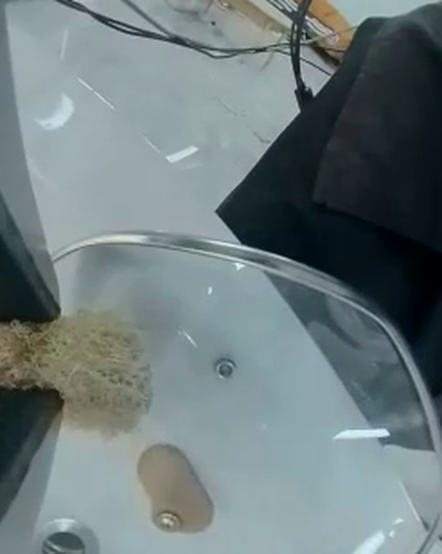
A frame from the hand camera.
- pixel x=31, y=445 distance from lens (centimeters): 5.8
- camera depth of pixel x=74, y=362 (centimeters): 8.7
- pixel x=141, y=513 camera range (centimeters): 14.6
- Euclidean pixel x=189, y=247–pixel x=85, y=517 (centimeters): 20.7
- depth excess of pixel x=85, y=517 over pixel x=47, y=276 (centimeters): 4.4
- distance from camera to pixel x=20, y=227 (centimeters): 7.1
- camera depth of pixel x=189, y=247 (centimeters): 10.0
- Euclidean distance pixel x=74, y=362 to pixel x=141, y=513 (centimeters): 15.5
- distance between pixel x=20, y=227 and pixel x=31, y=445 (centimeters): 6.5
